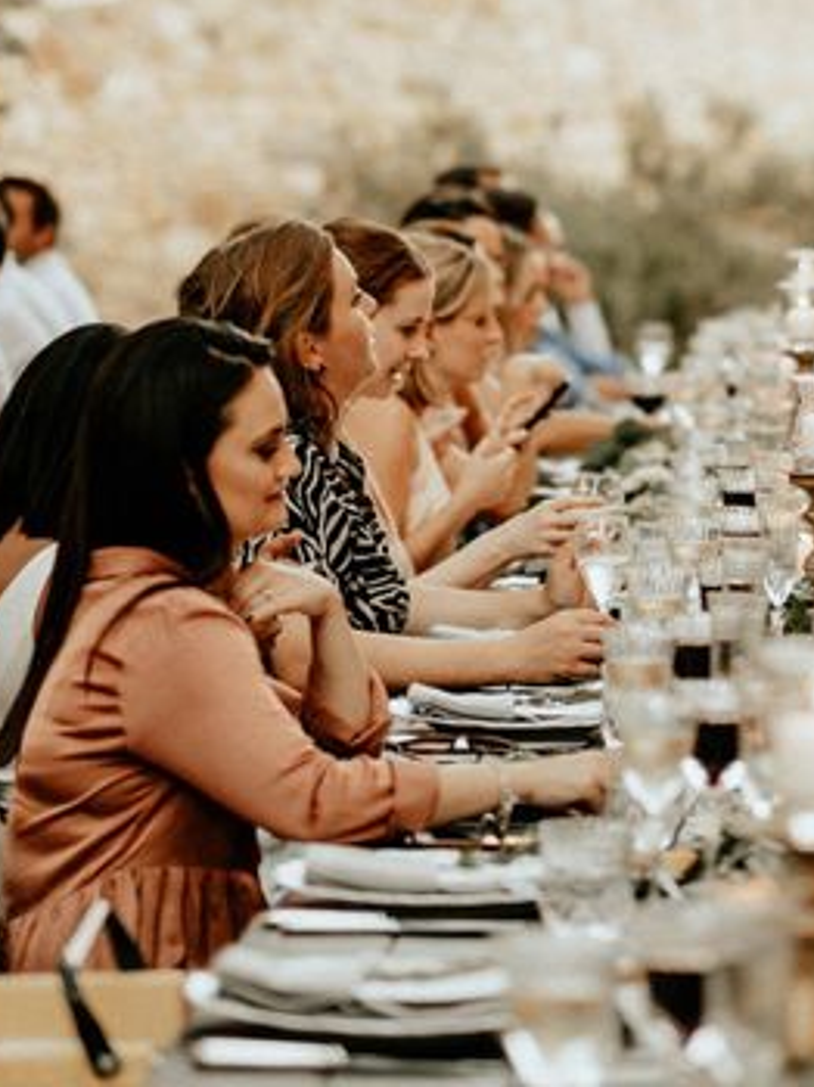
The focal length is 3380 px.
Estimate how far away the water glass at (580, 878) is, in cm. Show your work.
Edge pixels: (586, 816), (586, 926)
Real size ≈ 9.1 cm
Size in pixels = 926 − 816 = 110 px
Distance from the camera = focal length × real size ÷ size in pixels = 3380 × 9.1 ÷ 110 = 279.6 cm
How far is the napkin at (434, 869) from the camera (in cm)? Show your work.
Edge pixels: (296, 862), (541, 871)
Real size ≈ 23.5 cm
Size in pixels = √((541 − 296)² + (871 − 862)²) = 245 px
Distance from the camera = focal length × real size ÷ size in pixels = 3380 × 23.5 ÷ 245 = 324.2 cm
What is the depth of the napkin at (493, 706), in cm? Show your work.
Edge pixels: (410, 705), (604, 709)
Real size ≈ 25.0 cm
Size in pixels = √((604 − 410)² + (709 − 705)²) = 194 px
Distance from the camera = focal length × real size ÷ size in pixels = 3380 × 25.0 ÷ 194 = 435.6 cm
